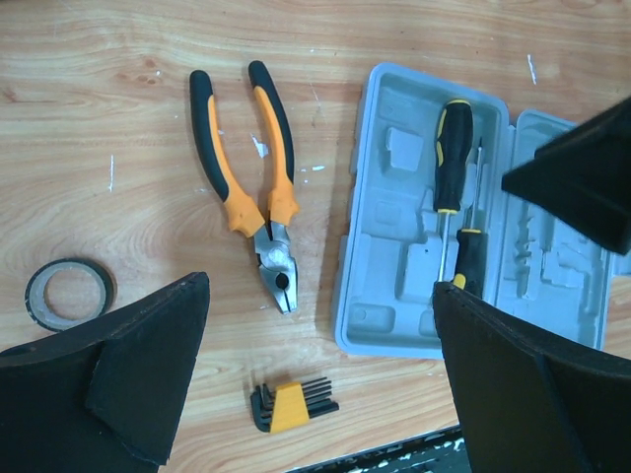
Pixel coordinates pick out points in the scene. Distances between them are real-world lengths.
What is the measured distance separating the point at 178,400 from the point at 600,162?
215mm

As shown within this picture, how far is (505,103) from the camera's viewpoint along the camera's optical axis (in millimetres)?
325

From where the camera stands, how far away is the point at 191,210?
0.809 ft

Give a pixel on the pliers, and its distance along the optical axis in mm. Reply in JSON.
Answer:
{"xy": [238, 205], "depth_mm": 236}

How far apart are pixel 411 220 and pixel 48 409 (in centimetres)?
25.6

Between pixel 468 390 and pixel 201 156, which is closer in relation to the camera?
pixel 468 390

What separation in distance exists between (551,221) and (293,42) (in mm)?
252

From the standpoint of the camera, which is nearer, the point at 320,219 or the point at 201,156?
the point at 201,156

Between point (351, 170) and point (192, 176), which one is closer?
point (192, 176)

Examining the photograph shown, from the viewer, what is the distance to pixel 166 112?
0.792 feet

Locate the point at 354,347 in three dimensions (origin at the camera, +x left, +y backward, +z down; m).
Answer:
(-0.022, -0.256, 0.071)

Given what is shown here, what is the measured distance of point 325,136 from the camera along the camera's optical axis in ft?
0.902

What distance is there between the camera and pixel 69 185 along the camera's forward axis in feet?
0.737

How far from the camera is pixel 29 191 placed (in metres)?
0.218

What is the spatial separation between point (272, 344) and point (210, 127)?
14.7 cm

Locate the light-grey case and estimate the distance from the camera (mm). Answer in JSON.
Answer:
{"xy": [394, 246], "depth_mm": 282}

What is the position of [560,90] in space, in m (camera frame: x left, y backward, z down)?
(-0.217, -0.345, -0.136)

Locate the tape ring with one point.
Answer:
(67,293)

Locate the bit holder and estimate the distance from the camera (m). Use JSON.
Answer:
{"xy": [291, 404], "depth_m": 0.253}

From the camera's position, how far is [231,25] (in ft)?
0.832

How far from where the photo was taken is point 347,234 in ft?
0.848
